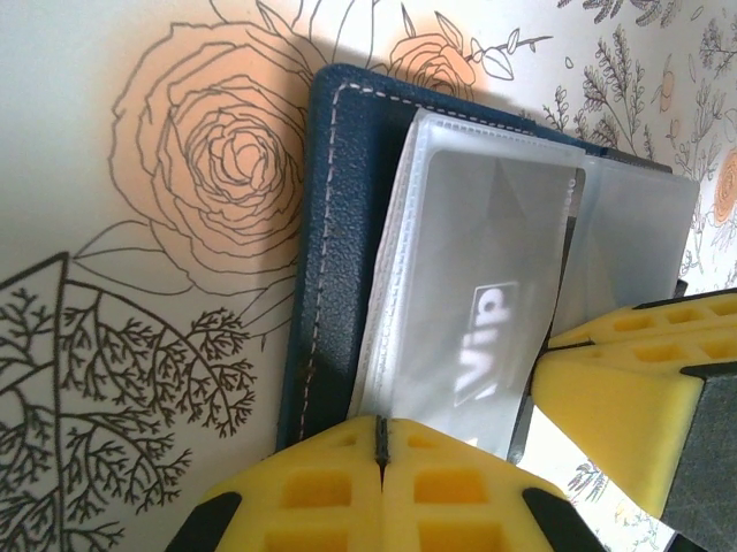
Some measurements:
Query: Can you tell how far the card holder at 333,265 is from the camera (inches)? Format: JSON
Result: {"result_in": 3.0}
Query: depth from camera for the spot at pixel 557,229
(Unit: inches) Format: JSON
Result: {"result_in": 4.4}
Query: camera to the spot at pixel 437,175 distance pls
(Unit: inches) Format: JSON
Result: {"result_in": 3.2}
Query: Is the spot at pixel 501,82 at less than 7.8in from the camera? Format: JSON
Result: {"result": true}
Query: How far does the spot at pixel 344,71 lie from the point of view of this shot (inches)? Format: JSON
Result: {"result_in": 2.8}
